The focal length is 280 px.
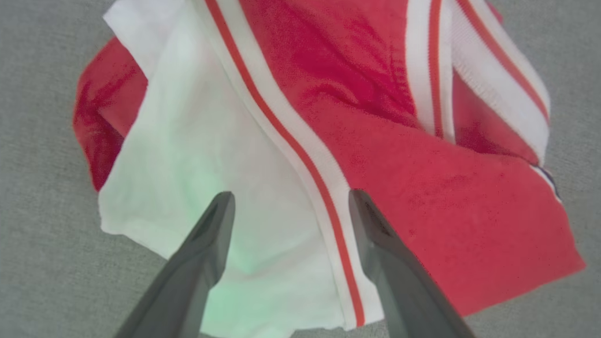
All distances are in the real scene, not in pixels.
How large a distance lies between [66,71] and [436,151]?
223mm

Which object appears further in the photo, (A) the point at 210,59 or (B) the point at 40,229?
(B) the point at 40,229

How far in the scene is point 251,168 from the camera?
14.2cm

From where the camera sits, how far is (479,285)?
145mm

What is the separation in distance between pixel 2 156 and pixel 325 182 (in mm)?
203

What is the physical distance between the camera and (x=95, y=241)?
0.170m

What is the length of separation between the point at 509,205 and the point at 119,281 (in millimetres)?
220

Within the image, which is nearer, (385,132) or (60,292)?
(385,132)

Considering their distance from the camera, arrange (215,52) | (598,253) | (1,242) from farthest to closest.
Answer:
(598,253) → (1,242) → (215,52)

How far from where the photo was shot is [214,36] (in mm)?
130

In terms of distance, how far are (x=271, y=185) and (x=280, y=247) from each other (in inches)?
1.18

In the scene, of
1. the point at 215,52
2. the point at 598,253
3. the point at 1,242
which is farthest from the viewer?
the point at 598,253

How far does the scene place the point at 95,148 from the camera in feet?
0.497

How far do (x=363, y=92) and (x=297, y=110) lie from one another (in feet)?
0.115

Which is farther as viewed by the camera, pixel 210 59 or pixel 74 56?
pixel 74 56

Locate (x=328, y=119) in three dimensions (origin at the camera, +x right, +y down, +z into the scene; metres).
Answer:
(0.014, -0.025, 0.141)

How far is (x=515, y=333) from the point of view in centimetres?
20.2

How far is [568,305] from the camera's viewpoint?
8.22 inches

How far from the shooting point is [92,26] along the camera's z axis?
169 millimetres

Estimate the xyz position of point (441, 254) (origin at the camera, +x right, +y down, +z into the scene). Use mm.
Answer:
(69, 42, 141)

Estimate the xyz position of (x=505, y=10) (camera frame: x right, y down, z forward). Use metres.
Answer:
(0.152, -0.117, 0.199)

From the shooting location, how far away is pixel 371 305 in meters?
0.138

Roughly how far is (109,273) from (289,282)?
4.63 inches
